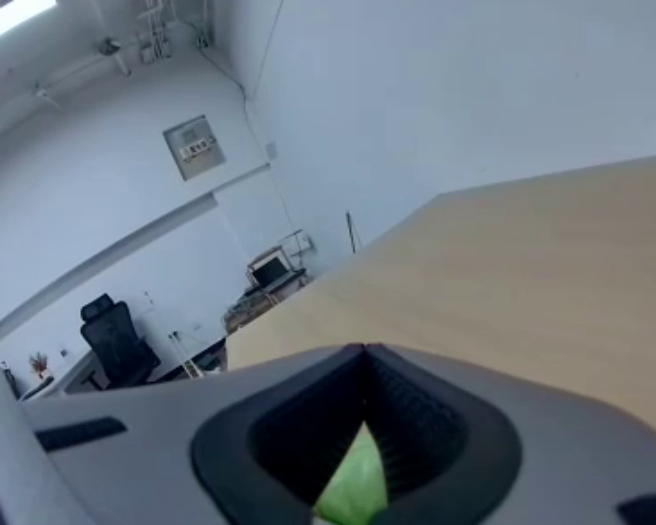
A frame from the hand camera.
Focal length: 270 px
Q1. Which one's further back, pixel (137, 291) or pixel (400, 144)?
A1. Pixel (137, 291)

Q2. Depth of pixel (492, 280) from the viewer?
A2. Roughly 1.4 ft

Q3. Need depth of pixel (196, 249) from the camera.
A3. Roughly 8.5 ft

